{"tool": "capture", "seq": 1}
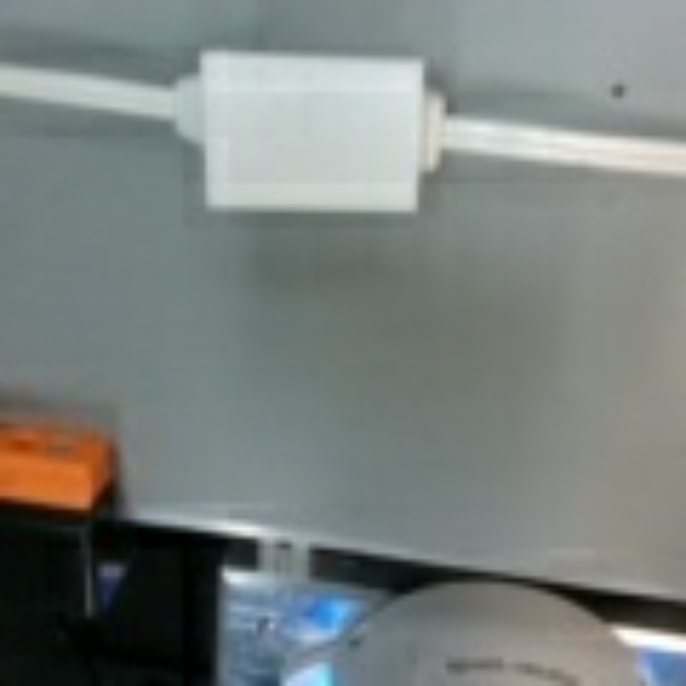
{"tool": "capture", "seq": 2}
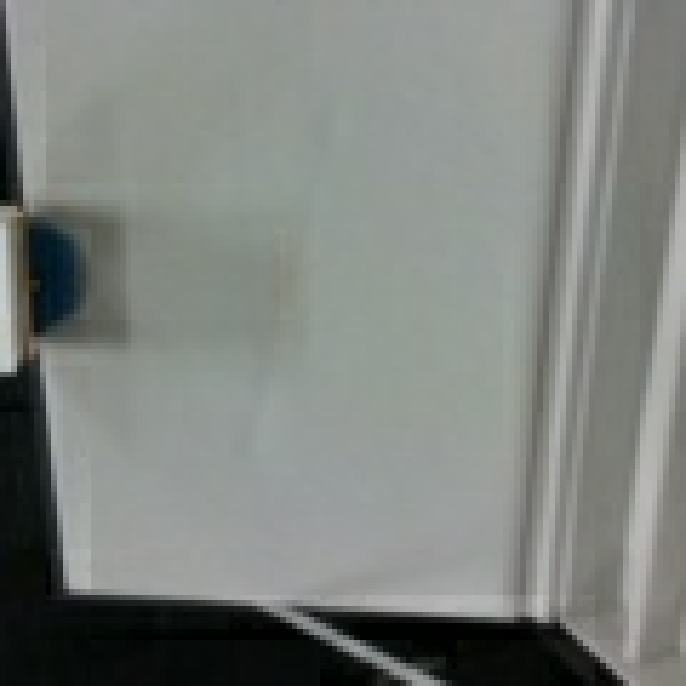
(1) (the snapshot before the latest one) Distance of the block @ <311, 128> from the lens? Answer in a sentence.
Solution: Its depth is about 17.5 cm.
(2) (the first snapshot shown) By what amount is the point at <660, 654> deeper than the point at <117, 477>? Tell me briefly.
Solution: By about 13.5 cm.
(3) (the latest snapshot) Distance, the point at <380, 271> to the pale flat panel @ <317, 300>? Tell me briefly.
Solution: Around 2.2 cm, point to point.
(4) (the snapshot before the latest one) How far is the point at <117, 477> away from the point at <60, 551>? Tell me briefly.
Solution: ~2.5 cm
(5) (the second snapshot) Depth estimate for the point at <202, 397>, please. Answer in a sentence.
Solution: The camera is 29.2 cm from the point at <202, 397>.
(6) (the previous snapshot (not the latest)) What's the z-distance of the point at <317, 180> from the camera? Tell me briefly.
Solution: Approximately 17.9 cm.
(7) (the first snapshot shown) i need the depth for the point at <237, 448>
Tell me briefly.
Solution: Somewhere near 23.7 cm.
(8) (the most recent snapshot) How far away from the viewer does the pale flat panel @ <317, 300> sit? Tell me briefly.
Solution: 28.0 cm from the camera.
